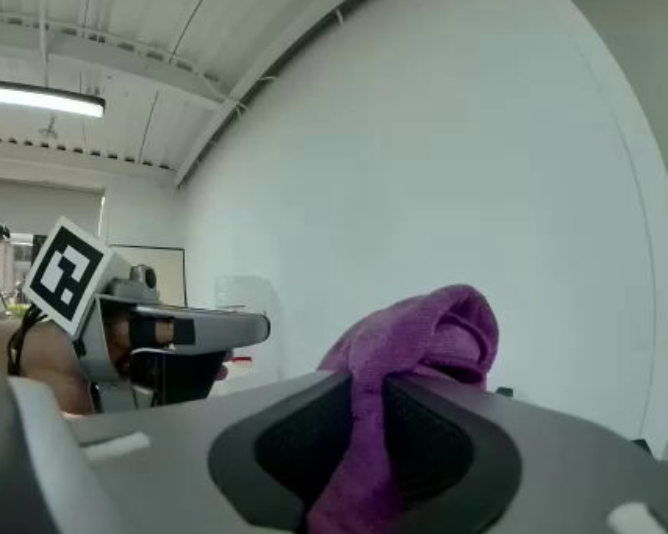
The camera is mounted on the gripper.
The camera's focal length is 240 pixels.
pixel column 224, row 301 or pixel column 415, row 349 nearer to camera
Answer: pixel column 415, row 349
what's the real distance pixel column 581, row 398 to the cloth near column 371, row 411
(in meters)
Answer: 0.72 m
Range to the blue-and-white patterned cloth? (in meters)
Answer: blue-and-white patterned cloth not visible
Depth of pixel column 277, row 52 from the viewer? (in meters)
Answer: 1.27 m
